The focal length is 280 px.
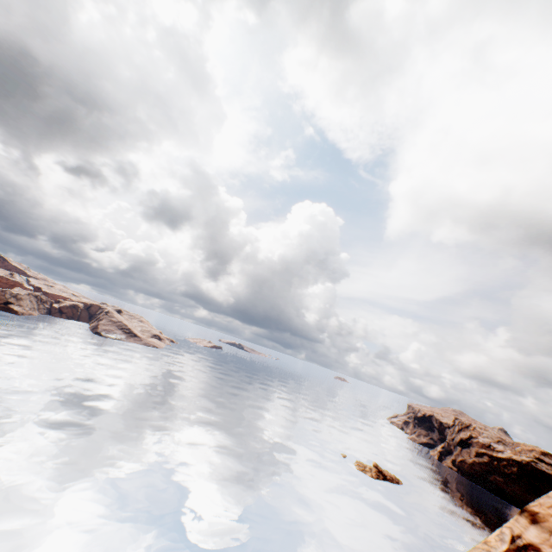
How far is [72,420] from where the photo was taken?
1689 inches

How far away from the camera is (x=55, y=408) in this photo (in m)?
44.8

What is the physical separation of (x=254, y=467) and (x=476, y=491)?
66950 mm

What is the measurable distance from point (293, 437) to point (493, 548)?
41.7 m

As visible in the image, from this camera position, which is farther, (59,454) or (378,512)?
(378,512)

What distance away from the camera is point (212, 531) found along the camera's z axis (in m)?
29.8

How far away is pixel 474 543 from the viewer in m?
45.4

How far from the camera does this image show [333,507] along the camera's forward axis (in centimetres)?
4234

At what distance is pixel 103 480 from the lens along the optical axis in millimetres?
31984

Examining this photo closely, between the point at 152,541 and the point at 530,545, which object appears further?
the point at 530,545

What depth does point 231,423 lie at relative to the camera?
209 feet

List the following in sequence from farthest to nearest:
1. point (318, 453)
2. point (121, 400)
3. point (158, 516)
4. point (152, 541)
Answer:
point (318, 453) > point (121, 400) > point (158, 516) > point (152, 541)

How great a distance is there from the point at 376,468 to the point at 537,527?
3111 cm

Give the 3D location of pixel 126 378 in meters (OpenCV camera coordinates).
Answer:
(-38.77, 26.48, 71.50)

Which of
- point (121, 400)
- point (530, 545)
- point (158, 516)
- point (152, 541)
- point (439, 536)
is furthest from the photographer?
point (121, 400)

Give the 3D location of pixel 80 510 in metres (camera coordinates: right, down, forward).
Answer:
(-19.17, 22.97, 27.08)

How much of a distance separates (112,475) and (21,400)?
23438mm

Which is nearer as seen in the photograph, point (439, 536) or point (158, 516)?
point (158, 516)

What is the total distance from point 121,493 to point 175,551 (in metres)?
9.50

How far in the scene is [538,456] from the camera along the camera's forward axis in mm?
67188

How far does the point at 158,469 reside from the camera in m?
37.5

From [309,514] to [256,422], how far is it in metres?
33.4

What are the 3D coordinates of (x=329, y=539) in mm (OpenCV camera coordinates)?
(6787, 33175, 34750)
